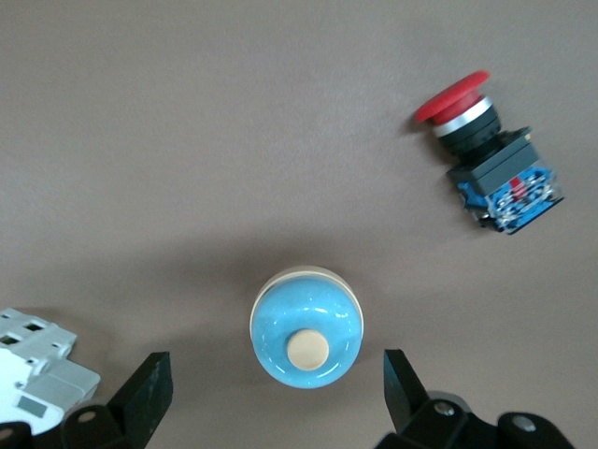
1. How wide does the hand have to open to take the bell?
1) 12.1 centimeters
2) 5.8 centimeters
3) 52.2 centimeters
4) 25.1 centimeters
2) 5.8 centimeters
2. Could you estimate how far the bell is from the camera?
1) 8.3 centimeters
2) 17.1 centimeters
2) 17.1 centimeters
3. What's the depth to the red mushroom push-button?
1) 18.1 centimeters
2) 12.0 centimeters
1) 18.1 centimeters
